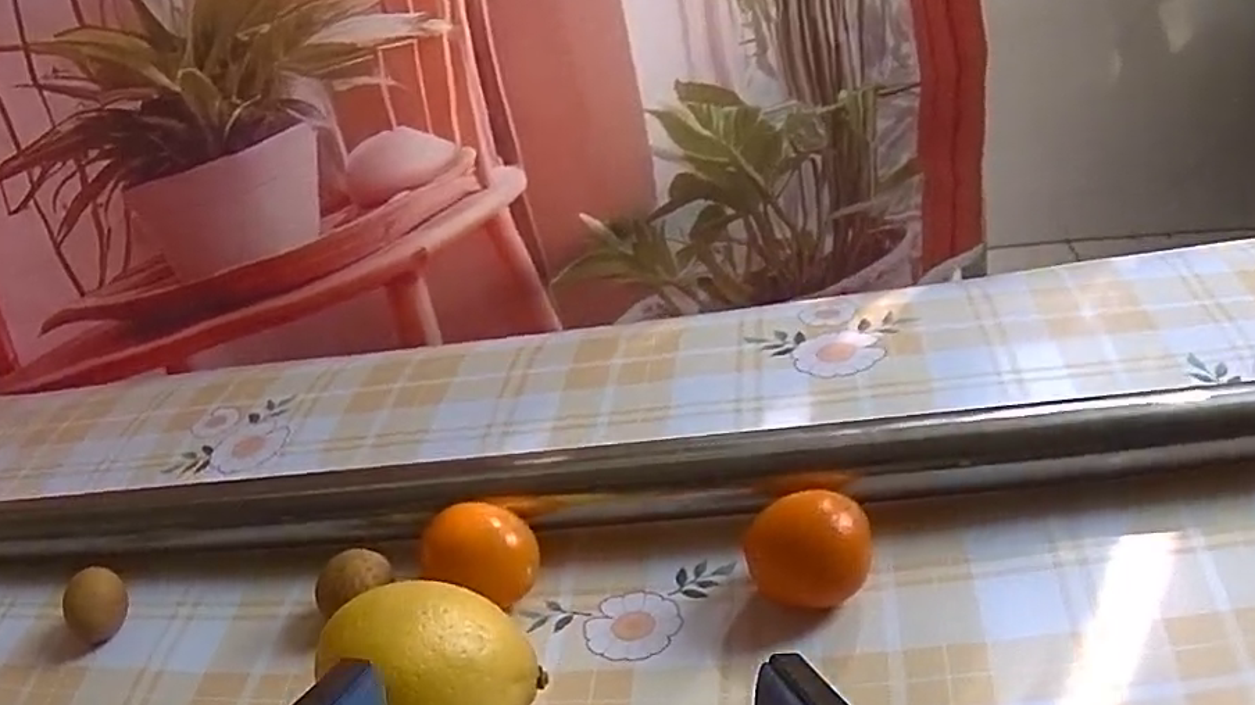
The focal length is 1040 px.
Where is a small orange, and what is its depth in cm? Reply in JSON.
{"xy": [807, 551], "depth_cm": 30.0}
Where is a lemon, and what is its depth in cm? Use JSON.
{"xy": [460, 669], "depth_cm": 26.9}
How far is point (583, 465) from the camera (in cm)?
35.4
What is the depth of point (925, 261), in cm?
100.4
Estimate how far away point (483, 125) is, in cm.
76.2
